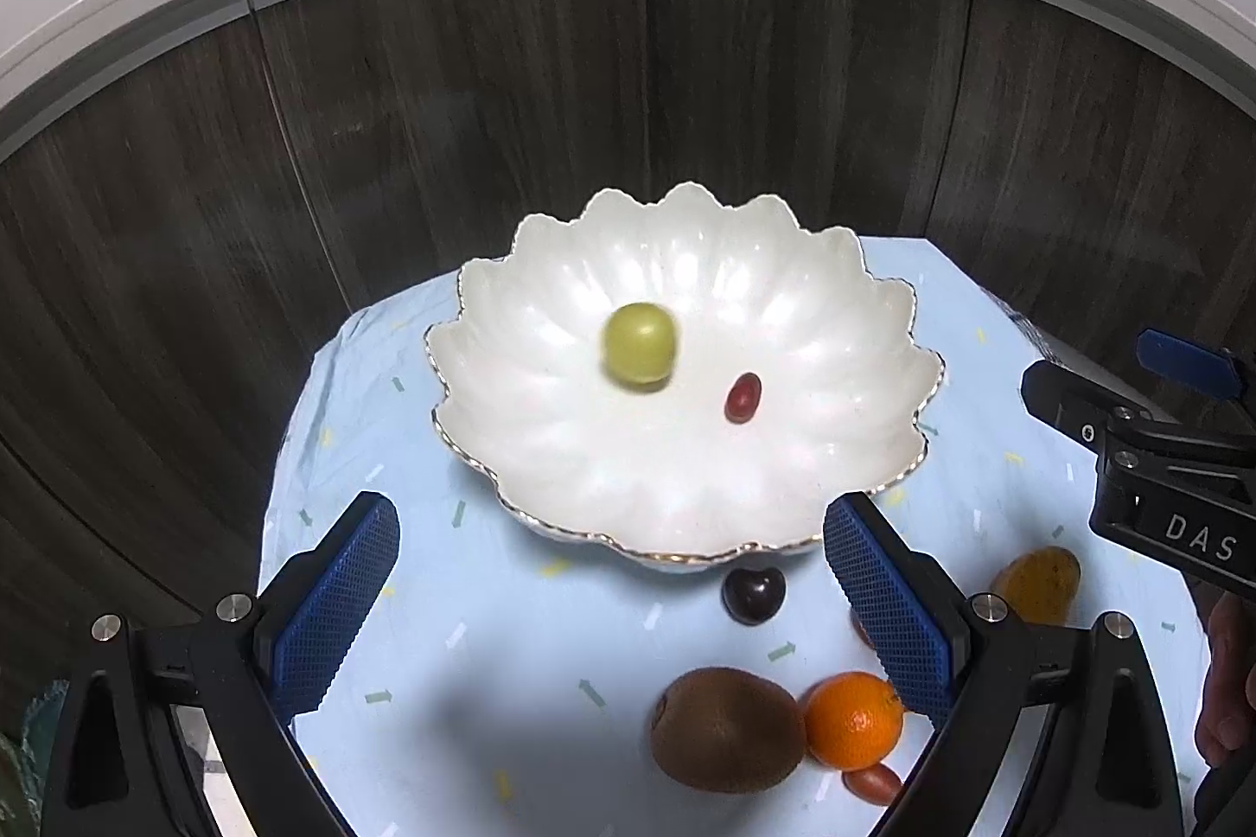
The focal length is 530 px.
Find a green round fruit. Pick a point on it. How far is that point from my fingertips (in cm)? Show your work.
Where the fingertips would meet: pixel (609, 486), depth ≈ 13.1 cm
Green round fruit: pixel (637, 345), depth ≈ 31.0 cm
Ahead = object depth - fingertip depth = 31.0 - 13.1 = 17.9 cm
Right of the fingertips ≈ 1.6 cm
Down from the fingertips ≈ -3.6 cm
Distance = √(ahead² + right² + down²) = √(17.9² + 1.6² + (-3.6)²) = 18.3 cm
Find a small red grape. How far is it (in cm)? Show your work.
Position in the image: (743, 397)
Edge pixels: (734, 422), (753, 373)
Span in pixels = √((753 - 734)² + (422 - 373)²) = 53 px
Real span ≈ 3.1 cm
Distance from the camera = focal length × real span / span in pixels = 530 × 3.1 / 53 = 31.0 cm
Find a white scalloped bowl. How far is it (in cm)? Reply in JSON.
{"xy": [834, 313], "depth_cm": 33.3}
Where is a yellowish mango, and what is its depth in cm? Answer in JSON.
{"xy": [1037, 585], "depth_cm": 17.7}
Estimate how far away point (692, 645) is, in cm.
21.8
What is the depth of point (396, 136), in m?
0.435
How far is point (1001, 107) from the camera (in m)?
0.337
